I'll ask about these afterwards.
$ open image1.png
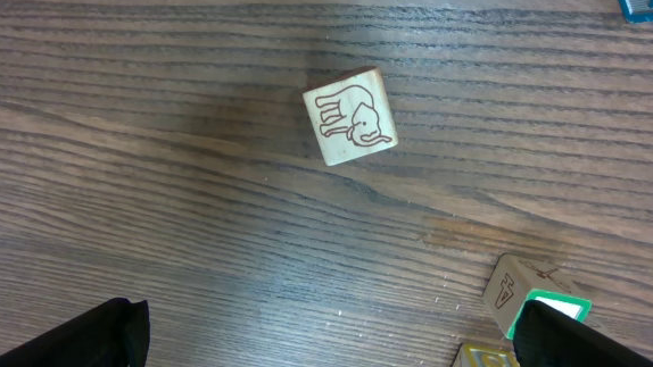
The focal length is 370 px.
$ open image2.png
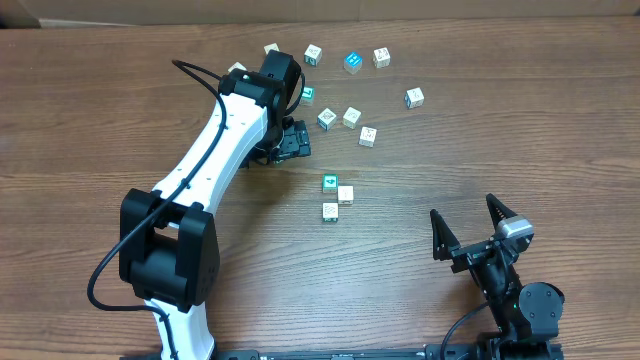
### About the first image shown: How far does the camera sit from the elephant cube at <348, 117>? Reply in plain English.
I'd say 0.140 m.

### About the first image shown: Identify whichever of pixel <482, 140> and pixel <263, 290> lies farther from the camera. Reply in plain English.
It's pixel <263, 290>.

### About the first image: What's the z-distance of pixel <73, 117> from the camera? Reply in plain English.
Depth: 0.171 m.

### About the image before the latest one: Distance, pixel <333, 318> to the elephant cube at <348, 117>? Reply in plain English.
0.121 m or so.

